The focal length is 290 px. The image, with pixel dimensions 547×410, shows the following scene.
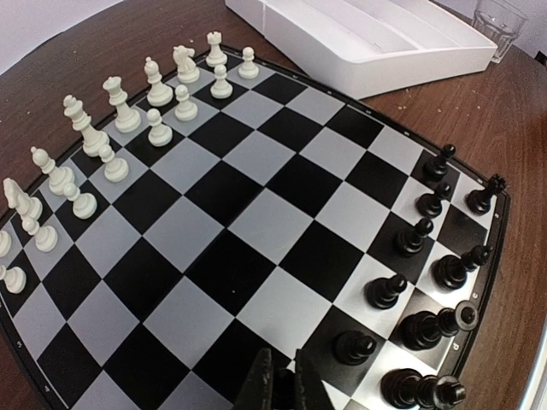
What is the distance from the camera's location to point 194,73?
7.84 inches

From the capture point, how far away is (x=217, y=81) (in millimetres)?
187

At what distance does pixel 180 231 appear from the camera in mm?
140

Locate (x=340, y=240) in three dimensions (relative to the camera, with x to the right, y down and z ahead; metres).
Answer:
(0.030, 0.013, 0.142)

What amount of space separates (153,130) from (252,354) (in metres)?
0.140

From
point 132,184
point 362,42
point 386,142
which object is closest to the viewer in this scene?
point 132,184

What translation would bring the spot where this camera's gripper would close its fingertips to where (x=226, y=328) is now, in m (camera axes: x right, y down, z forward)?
(-0.025, -0.003, 0.025)

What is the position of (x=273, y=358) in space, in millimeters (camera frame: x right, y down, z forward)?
(-3, 62, 113)

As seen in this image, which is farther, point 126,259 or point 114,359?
point 126,259

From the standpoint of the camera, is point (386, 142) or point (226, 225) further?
point (386, 142)

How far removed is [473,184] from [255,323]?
0.164 m

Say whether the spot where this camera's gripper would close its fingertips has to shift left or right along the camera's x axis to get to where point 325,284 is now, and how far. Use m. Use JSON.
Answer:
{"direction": "right", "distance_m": 0.019}

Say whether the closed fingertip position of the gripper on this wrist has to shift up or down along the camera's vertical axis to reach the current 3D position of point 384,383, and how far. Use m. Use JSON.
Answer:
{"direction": "down", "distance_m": 0.023}

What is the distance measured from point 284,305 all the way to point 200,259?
0.045 meters

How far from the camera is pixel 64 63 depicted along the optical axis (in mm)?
261

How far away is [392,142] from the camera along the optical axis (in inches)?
7.05

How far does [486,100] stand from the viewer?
250 millimetres

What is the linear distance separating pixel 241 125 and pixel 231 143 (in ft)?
0.055

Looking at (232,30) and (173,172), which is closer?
(173,172)

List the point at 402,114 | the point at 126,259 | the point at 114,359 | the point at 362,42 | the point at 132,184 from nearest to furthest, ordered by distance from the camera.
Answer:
the point at 114,359 → the point at 126,259 → the point at 132,184 → the point at 402,114 → the point at 362,42

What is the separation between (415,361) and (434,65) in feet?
0.849

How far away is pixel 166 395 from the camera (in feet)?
0.332

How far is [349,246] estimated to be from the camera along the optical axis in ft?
0.461

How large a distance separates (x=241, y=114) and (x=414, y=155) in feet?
0.390

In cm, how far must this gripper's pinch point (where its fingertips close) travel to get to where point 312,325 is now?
3.1

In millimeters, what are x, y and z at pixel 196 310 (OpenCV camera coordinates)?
(-38, 43, 121)

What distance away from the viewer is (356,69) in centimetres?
19.0
